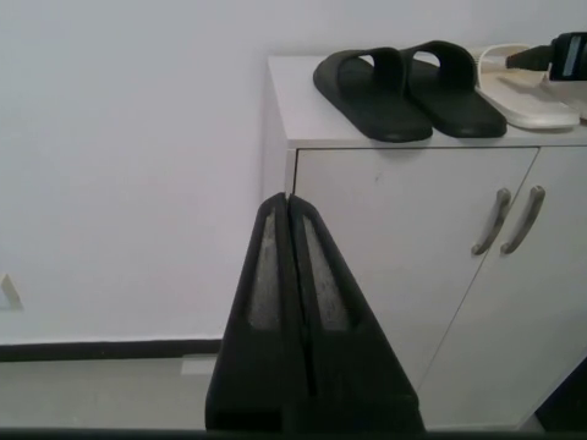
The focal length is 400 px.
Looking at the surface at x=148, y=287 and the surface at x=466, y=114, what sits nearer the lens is the surface at x=466, y=114.
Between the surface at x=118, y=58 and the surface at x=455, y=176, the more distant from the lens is the surface at x=118, y=58.
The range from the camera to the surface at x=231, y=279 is seventy centimetres.
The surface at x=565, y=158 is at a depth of thirty-six centimetres.
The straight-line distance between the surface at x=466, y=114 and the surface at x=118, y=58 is thirty-nine centimetres.
